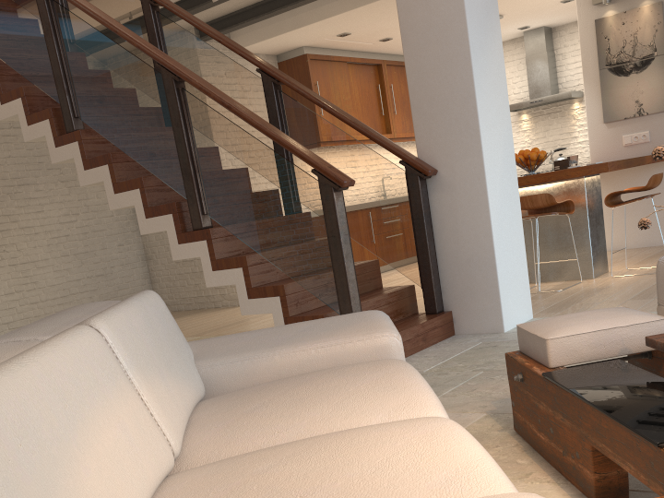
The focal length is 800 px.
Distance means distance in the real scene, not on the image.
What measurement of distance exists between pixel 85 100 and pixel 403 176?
7.00ft

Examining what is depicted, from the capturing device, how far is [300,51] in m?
10.1

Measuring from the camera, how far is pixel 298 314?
4707mm

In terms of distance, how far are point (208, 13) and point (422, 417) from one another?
7.61 m

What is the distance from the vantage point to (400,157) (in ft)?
16.8

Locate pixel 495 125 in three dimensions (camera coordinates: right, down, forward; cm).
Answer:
(100, -73, 507)

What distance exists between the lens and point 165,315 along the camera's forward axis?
8.52ft

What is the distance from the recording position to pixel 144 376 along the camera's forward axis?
6.42 ft

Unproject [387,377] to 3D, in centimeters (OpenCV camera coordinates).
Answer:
(15, 35, 220)

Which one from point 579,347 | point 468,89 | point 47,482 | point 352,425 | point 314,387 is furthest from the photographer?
point 468,89

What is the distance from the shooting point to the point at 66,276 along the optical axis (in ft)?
30.6

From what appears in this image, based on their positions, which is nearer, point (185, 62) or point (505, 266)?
point (505, 266)

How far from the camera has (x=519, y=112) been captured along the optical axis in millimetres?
12035

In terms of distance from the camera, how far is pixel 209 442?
1981 millimetres

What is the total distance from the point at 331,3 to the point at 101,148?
13.0ft

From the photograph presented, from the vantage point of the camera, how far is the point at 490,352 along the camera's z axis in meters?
4.43

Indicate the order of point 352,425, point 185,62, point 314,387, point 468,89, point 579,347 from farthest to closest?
point 185,62, point 468,89, point 579,347, point 314,387, point 352,425

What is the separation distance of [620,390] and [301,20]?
754cm

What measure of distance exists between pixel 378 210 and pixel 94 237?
17.5ft

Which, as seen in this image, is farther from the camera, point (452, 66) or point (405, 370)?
point (452, 66)

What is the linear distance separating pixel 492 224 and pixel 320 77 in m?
5.73

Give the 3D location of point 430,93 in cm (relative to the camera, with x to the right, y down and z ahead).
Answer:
(59, -92, 507)

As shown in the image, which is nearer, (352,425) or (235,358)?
(352,425)
